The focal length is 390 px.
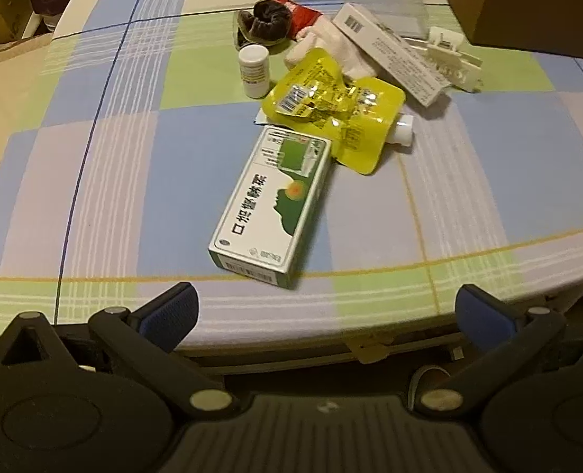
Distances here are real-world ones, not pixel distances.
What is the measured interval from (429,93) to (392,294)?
0.592 ft

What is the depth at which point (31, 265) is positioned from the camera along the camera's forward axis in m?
0.289

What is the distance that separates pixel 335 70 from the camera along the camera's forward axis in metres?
0.323

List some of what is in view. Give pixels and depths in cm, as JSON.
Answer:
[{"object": "table", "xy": [496, 173], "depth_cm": 31.4}, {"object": "yellow spouted pouch", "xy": [337, 110], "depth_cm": 30.7}, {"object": "white clip", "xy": [452, 55], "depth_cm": 32.9}, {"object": "green-and-white medicine box", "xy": [270, 205], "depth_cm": 27.2}, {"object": "long white box", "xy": [390, 55], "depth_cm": 32.1}, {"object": "small white bottle", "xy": [254, 67], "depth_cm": 32.3}]

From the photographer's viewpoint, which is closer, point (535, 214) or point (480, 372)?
point (480, 372)

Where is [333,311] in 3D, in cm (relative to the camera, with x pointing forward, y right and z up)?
(27.1, 2.8, -5.2)

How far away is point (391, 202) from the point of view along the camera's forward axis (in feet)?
1.003

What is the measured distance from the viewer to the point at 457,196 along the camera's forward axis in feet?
1.001

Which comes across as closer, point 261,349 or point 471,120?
point 261,349

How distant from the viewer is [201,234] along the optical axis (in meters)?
0.299

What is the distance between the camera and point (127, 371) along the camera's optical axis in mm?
77

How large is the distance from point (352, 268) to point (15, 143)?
1.231 ft

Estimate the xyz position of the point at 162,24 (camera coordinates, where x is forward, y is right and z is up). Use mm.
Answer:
(422, -167, 258)

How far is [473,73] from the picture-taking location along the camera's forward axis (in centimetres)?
33.9

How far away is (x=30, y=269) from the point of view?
28.7 centimetres

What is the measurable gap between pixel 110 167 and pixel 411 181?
265 mm

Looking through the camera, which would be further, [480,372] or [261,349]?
[261,349]

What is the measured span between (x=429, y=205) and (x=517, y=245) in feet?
0.270
